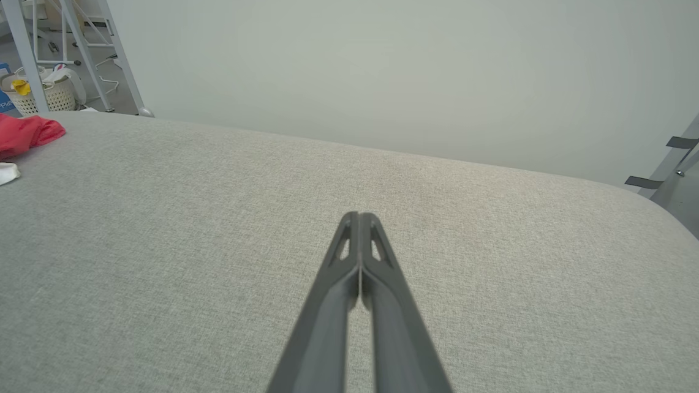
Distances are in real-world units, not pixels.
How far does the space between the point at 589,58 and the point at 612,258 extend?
0.330 m

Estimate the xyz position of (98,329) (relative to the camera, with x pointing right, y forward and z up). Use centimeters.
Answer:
(-16.8, 19.6, -8.9)

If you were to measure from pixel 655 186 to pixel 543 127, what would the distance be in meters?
0.257

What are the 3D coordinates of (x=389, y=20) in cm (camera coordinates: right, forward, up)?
(6.5, 48.1, 28.5)

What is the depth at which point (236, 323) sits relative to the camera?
20.1cm

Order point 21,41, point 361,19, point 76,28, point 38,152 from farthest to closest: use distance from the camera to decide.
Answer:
point 76,28
point 21,41
point 361,19
point 38,152

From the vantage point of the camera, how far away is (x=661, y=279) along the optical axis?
274mm

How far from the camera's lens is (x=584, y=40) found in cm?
43.1

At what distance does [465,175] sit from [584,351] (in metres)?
0.221

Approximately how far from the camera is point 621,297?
0.830 ft

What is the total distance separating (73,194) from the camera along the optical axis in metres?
0.295

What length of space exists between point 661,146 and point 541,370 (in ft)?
1.765

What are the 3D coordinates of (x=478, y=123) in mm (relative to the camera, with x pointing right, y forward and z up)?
(234, 547, 134)

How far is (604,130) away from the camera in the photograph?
0.502 metres

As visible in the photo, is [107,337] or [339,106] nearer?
[107,337]

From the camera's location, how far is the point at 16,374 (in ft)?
0.567

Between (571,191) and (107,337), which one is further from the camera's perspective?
(571,191)

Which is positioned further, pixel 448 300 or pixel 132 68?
pixel 132 68

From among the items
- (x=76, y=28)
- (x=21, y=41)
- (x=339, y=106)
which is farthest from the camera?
(x=76, y=28)

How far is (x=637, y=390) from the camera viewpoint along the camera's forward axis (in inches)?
7.72

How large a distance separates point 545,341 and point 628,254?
165mm

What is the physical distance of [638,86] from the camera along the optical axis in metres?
0.450

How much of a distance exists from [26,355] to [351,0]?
21.79 inches
